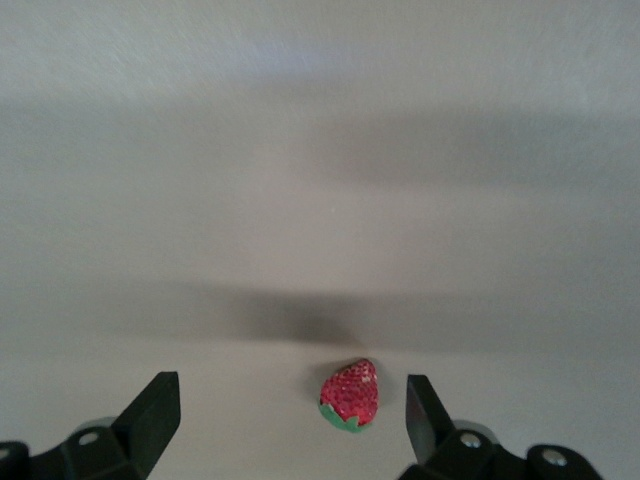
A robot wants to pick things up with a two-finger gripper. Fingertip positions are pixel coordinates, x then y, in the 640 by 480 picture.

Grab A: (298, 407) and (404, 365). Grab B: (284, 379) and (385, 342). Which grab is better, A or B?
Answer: A

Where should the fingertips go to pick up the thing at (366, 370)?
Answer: [[301, 387], [395, 387]]

